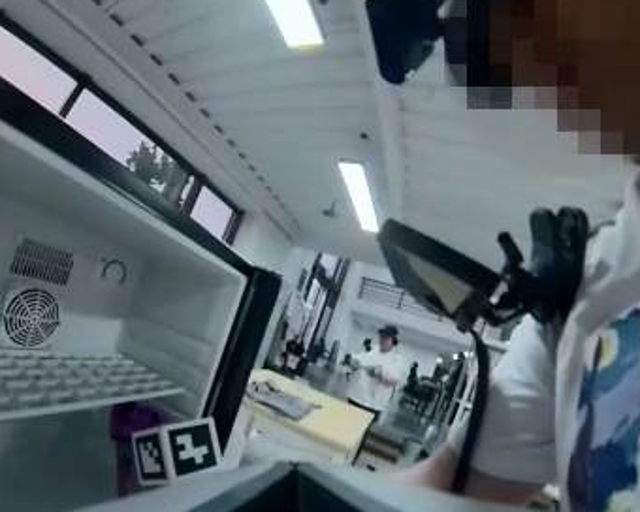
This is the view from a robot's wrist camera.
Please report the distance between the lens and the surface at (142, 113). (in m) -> 2.15 m.
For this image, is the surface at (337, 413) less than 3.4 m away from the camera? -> Yes.
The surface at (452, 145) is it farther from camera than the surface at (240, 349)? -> Yes.
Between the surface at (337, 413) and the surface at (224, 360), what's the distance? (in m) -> 1.34 m.
